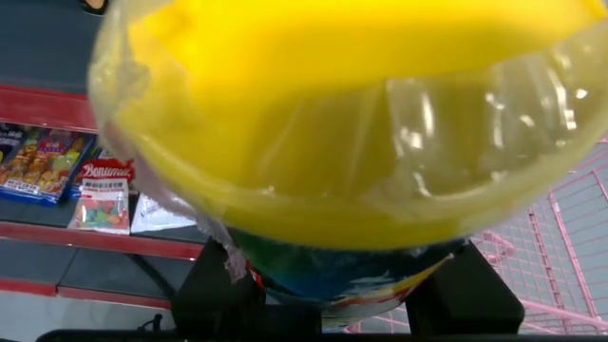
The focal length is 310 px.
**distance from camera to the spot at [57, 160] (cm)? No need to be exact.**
About 73 cm.

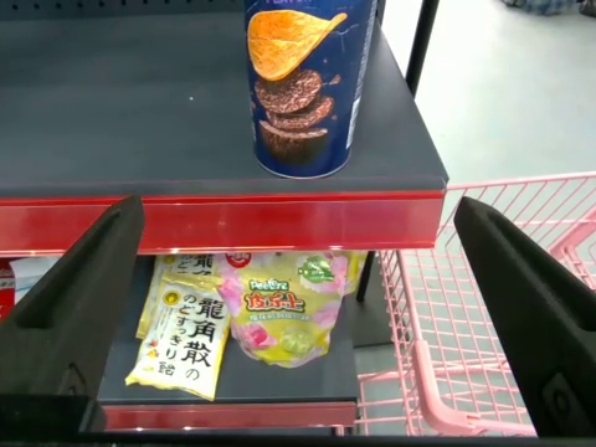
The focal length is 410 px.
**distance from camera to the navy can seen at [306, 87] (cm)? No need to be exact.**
About 22 cm.

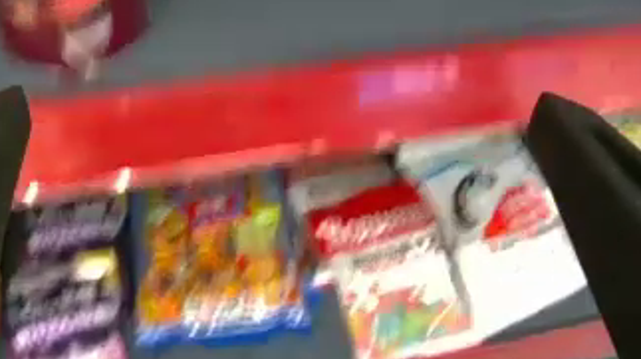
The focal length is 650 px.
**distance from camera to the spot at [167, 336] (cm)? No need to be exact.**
About 59 cm.

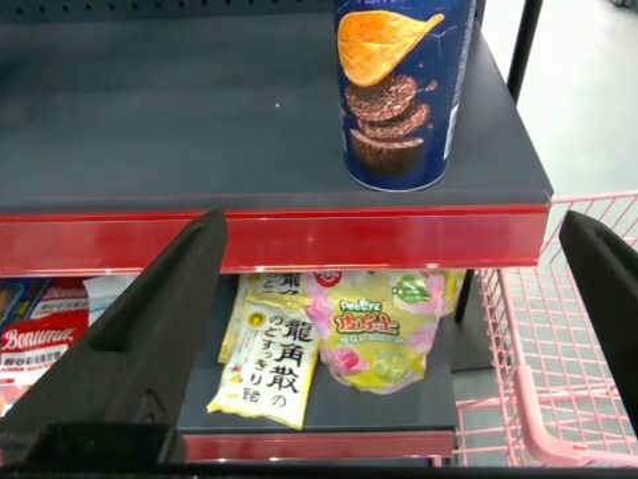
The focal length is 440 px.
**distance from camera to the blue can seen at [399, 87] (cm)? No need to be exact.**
About 21 cm.

